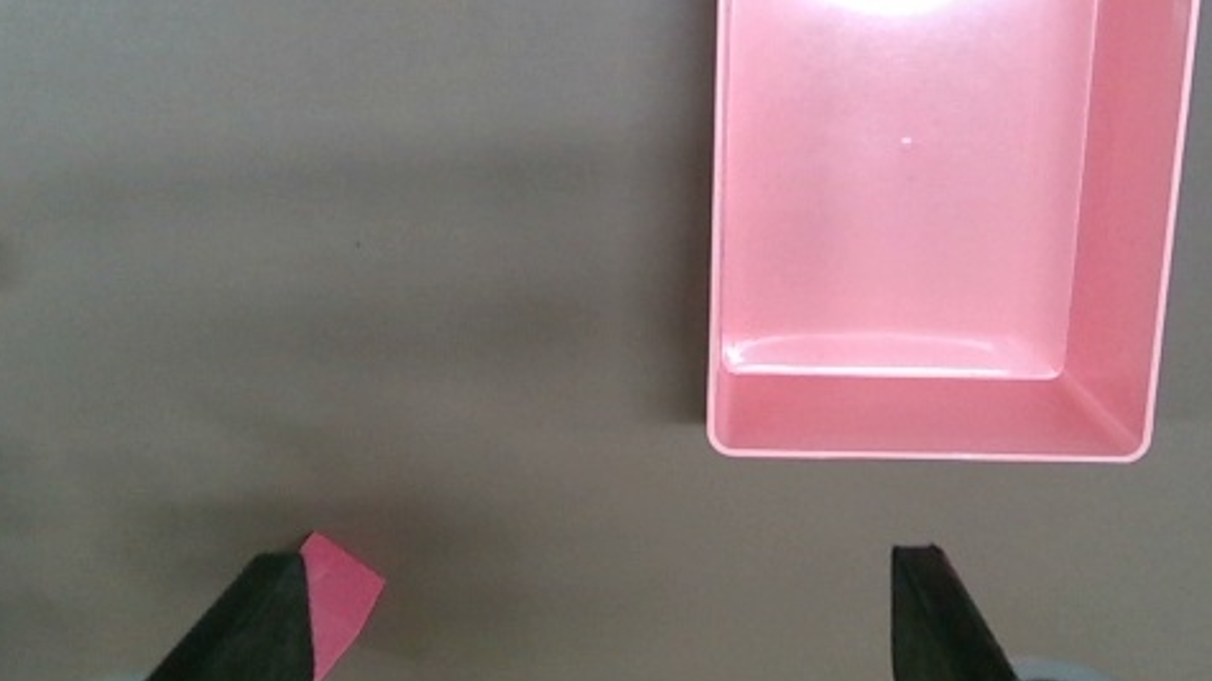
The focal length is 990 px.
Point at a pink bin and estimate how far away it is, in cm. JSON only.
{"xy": [958, 21], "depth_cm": 58.6}
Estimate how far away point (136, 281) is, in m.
0.633
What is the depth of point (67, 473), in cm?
66.1
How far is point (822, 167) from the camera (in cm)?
60.6
